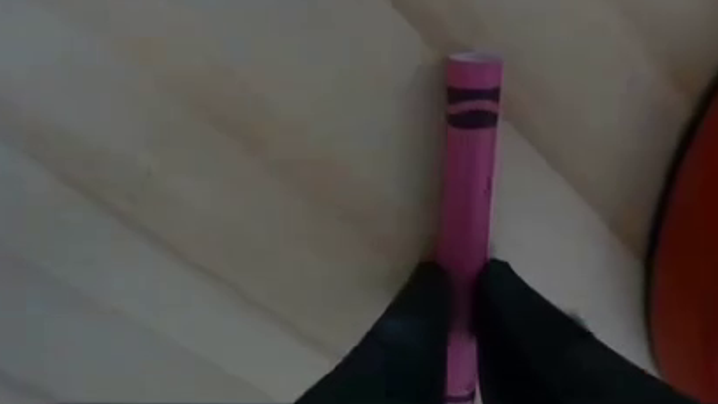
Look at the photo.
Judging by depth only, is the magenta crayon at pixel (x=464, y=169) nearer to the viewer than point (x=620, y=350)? Yes
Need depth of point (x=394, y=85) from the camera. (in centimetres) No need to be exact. Close to 9 cm.
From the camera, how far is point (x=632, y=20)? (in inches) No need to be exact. It's 3 in away.
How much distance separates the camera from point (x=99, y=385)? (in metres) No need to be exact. 0.10 m or so.
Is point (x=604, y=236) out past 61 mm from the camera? Yes
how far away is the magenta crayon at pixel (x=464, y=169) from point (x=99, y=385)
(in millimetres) 74 mm or so.
